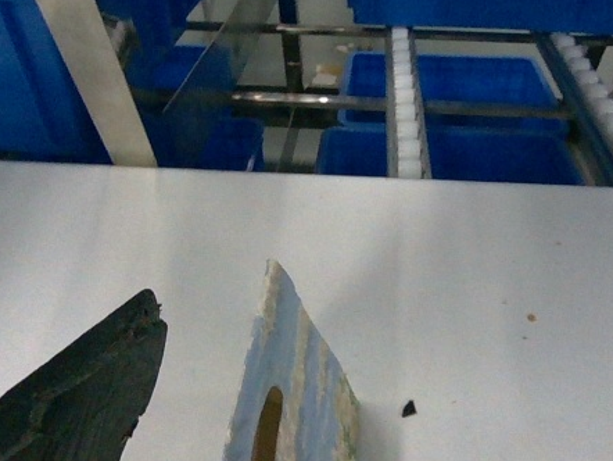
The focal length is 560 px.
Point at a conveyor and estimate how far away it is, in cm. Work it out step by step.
Pixel: (404, 106)
Endpoints: (386, 103), (421, 102)
Size in pixels = √((421 − 386)² + (103 − 102)²) = 35 px
True size ≈ 4.0 cm
Depth = focal length × true size / size in pixels = 560 × 4.0 / 35 = 64.0 cm
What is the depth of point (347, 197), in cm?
41.3
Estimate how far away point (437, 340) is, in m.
0.339
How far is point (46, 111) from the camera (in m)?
0.487
